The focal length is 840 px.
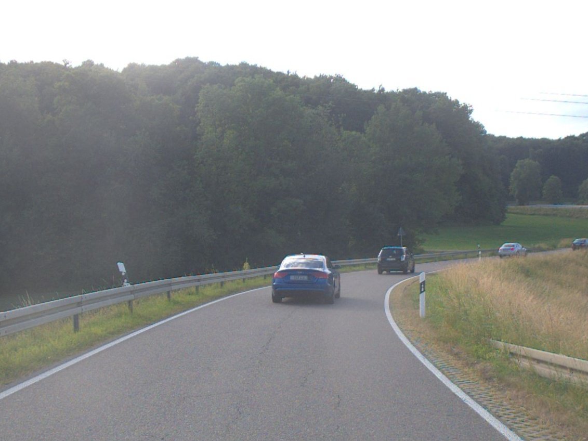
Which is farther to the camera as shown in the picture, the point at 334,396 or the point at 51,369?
the point at 51,369

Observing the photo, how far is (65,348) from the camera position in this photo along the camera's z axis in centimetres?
1256

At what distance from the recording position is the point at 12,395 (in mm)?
8694

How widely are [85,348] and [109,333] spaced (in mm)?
1919

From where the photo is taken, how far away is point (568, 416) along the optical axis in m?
8.03

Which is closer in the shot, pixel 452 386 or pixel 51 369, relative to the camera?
pixel 452 386

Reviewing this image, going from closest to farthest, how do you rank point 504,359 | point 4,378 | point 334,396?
point 334,396 < point 4,378 < point 504,359

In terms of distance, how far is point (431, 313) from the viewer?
19805 millimetres

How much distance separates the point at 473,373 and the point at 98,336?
6.61 metres

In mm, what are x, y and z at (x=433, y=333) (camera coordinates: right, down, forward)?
(2571, 1985, 15471)

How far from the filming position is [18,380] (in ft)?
32.2

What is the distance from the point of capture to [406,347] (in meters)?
13.7

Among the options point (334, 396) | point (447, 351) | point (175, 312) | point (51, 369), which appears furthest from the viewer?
point (175, 312)

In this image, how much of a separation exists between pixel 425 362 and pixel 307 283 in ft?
36.7

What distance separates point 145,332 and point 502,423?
885 cm

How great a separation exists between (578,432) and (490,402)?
1.45 metres

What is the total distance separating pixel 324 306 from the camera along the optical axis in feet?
75.3

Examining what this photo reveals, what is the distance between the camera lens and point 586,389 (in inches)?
337

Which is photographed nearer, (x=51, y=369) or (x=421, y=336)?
(x=51, y=369)

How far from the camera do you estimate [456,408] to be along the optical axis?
847cm

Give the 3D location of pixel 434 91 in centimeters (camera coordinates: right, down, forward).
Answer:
(691, -602, 4171)

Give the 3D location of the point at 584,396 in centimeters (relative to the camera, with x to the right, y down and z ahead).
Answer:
(296, 171, 860)

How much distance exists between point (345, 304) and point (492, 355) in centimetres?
1147
